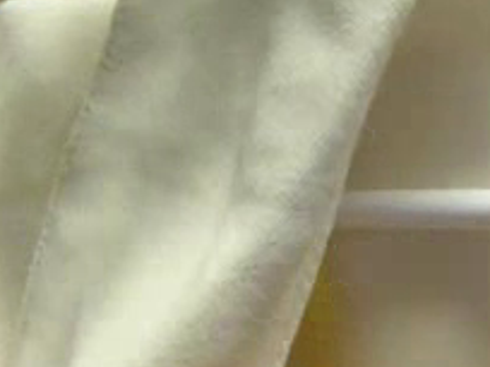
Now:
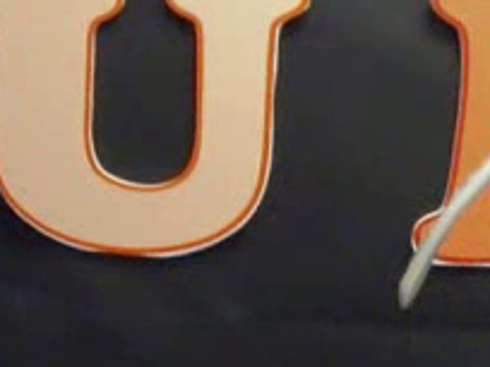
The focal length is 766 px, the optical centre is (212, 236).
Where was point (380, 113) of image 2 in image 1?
hidden
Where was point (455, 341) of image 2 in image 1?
hidden
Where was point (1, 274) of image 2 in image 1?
out of view
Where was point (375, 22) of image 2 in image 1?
out of view
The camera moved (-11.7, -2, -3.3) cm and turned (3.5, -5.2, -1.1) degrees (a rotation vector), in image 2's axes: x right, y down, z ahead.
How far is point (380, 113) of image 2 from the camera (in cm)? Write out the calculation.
Same point in image 1: hidden, so can't triangulate
Estimated depth ≈ 68.5 cm
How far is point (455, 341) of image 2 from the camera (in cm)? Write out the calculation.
Same point in image 1: hidden, so can't triangulate
Estimated depth ≈ 71.8 cm
